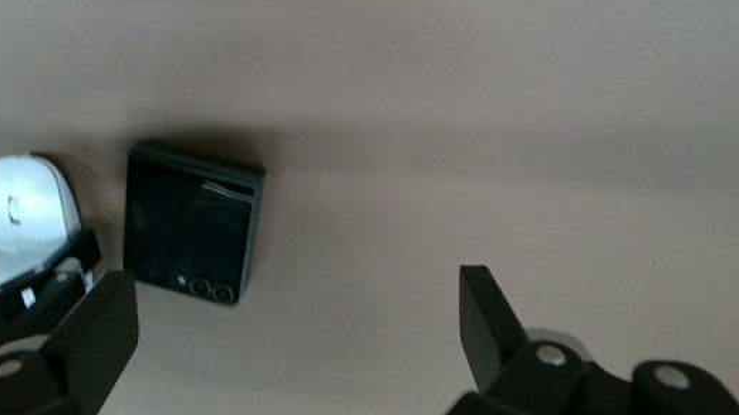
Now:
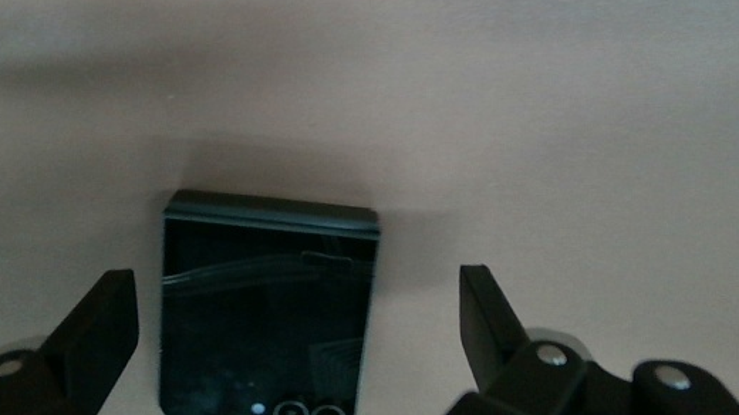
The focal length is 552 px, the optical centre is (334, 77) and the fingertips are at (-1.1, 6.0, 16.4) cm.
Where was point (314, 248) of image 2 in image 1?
[219, 187]
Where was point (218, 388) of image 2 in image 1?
[157, 263]
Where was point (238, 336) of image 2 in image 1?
[169, 233]
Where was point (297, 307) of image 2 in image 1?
[206, 222]
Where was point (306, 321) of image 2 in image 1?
[211, 231]
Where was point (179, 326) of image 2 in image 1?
[134, 222]
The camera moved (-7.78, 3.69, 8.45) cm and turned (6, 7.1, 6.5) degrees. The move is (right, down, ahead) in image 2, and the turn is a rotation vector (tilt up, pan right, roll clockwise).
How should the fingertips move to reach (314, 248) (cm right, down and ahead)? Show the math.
Same point in image 1: (219, 187)
Lens distortion: small
Corrected for the turn = (219, 187) rotated by (-6, -7.1, -6.5) degrees = (159, 271)
Parallax in x = 159 - 314 = -155 px
Pixels from centre = 159 - 334 = -175 px
Depth = (focal length * move right - pixels from centre * move ahead) / parallax = (552 * (-7.78) - (-175) * 8.45) / (-155) = (-4294.56 - (-1478.75)) / (-155) = -2815.81 / (-155) = 18.2 cm
Right of the camera = (x - centre x) * depth / focal length = (314 - 334) * 18.2 / 552 = -0.7 cm
Down from the camera = (y - centre y) * depth / focal length = (248 - 77) * 18.2 / 552 = 5.6 cm
Offset = (right, down, depth) - fingertips = (-0.7, 5.6, 18.2) - (-1.1, 6.0, 16.4) = (0.4, -0.4, 1.8) cm
Between the fingers? no
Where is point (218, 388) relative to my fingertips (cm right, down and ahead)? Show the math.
Same point in image 1: (157, 263)
Lens distortion: small
Corrected for the turn = (157, 263) rotated by (-6, -7.1, -6.5) degrees = (96, 366)
Parallax in x = 96 - 218 = -122 px
Pixels from centre = 96 - 334 = -238 px
Depth = (focal length * move right - pixels from centre * move ahead) / parallax = (552 * (-7.78) - (-238) * 8.45) / (-122) = (-4294.56 - (-2011.1)) / (-122) = -2283.46 / (-122) = 18.7 cm
Right of the camera: about -4.0 cm
Down from the camera: about 10.7 cm
Offset = (right, down, depth) - fingertips = (-4.0, 10.7, 18.7) - (-1.1, 6.0, 16.4) = (-2.9, 4.7, 2.3) cm
Between the fingers? no
